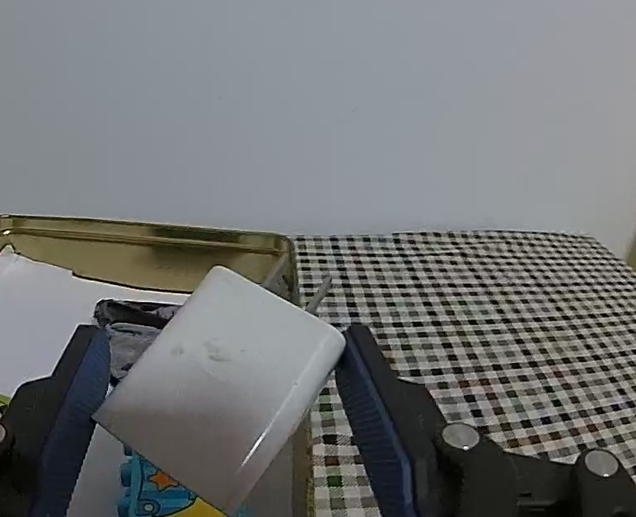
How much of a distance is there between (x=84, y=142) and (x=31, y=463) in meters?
0.34

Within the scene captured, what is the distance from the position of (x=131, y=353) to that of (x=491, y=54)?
360mm

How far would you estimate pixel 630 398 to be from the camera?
0.27 meters

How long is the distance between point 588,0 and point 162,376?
18.79 inches

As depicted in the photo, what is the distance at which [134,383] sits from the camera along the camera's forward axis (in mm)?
102

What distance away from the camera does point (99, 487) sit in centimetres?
17.6

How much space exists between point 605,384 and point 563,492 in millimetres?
252

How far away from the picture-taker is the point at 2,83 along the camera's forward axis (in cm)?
31.7

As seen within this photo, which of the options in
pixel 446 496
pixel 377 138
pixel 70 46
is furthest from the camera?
pixel 377 138

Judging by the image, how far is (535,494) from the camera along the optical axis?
0.07 metres

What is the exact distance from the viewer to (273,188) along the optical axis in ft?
1.33

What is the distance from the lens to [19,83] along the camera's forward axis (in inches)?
12.62

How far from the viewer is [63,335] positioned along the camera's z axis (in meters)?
0.26

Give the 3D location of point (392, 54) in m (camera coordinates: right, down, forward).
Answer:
(0.063, -0.156, 0.373)

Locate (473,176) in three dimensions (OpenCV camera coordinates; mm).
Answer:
(143, -70, 441)

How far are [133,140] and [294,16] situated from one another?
0.16 meters

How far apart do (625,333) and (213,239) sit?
1.022 feet

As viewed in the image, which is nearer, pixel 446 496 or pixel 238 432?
pixel 446 496

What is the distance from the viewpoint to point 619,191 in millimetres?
491

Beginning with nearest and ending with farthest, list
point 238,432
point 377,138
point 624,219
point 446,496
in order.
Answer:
point 446,496
point 238,432
point 377,138
point 624,219

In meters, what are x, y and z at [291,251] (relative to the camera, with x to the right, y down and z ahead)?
(-0.015, -0.004, 0.291)

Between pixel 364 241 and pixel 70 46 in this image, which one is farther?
pixel 364 241

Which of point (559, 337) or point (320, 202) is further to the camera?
point (320, 202)
